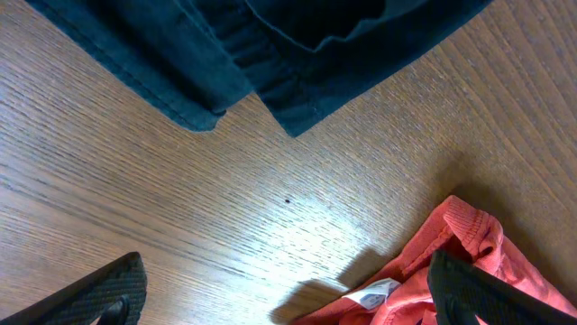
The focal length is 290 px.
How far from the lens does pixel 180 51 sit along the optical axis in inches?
3.49

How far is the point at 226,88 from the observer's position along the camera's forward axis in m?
0.10

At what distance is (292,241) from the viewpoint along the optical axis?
0.18 m

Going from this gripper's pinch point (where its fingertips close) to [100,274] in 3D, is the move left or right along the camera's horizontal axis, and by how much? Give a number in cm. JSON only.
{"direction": "left", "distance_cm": 4.8}

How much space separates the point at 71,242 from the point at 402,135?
0.606 ft

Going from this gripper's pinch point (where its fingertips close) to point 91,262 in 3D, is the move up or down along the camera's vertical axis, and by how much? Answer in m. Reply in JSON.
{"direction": "down", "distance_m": 0.023}

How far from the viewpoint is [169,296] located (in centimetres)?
18.8

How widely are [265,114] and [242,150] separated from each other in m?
0.02

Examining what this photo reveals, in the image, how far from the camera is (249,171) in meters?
0.15

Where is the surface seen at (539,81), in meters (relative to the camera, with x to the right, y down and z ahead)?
(0.127, -0.041, 0.147)

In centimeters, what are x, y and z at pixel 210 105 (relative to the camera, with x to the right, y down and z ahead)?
(-2.7, -1.9, 9.8)

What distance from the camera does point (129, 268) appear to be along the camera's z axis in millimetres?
86

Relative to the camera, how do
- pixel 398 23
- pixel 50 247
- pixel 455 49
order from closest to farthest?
pixel 398 23, pixel 455 49, pixel 50 247

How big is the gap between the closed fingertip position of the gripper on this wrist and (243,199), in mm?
68

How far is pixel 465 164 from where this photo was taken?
0.549ft

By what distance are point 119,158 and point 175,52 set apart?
2.85 inches

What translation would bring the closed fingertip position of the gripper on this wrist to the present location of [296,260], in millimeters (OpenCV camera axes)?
(5, 29, 92)

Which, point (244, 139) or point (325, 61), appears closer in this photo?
point (325, 61)

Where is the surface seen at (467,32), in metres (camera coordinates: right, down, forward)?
(0.079, -0.058, 0.129)

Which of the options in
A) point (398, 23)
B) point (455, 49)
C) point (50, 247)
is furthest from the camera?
point (50, 247)

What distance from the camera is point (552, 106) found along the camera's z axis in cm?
15.5

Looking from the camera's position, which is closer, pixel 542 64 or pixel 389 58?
pixel 389 58

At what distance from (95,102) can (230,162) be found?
6.3cm

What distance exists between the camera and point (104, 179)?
0.460ft

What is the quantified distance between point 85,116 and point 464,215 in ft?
0.66

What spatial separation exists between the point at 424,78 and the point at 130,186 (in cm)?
15.1

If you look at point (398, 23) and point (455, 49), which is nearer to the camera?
point (398, 23)
